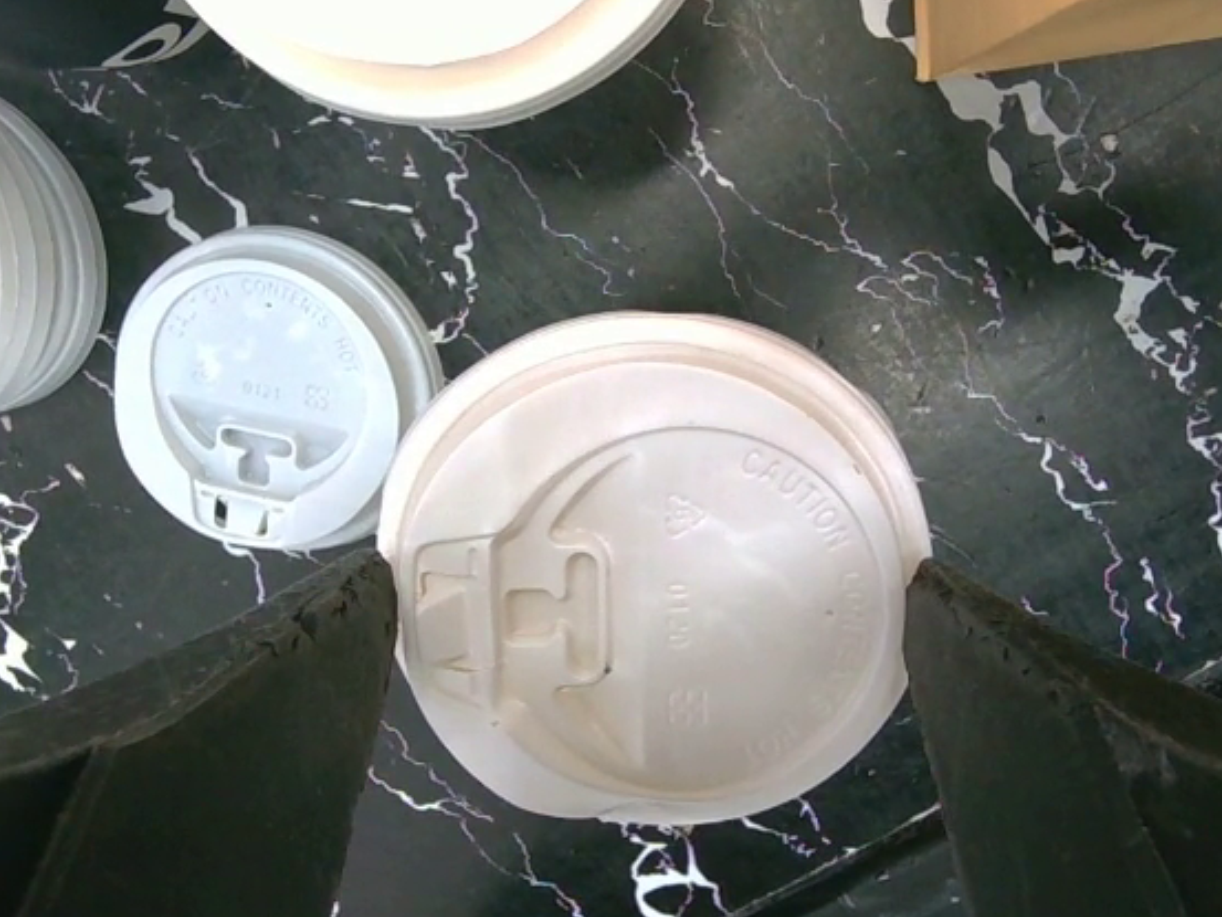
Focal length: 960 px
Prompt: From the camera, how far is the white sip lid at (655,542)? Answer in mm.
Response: 143 mm

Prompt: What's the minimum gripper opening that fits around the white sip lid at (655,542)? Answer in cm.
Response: 7.9 cm

